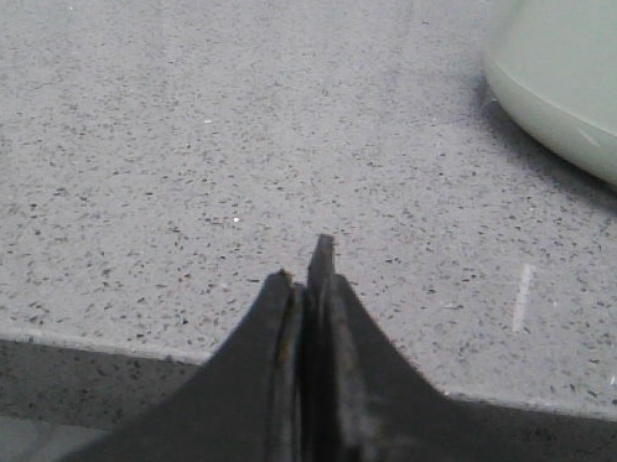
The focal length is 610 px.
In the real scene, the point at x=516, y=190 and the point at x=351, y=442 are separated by 233 mm, point to point.
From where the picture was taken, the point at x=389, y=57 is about 412 mm away.
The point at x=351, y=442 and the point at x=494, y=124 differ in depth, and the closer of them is the point at x=351, y=442.
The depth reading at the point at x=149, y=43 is 388 mm.
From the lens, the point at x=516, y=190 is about 278 mm away.
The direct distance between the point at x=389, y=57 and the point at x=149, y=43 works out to 162 mm.
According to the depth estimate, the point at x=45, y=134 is 278 mm from the camera.
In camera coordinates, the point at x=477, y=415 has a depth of 180 mm.
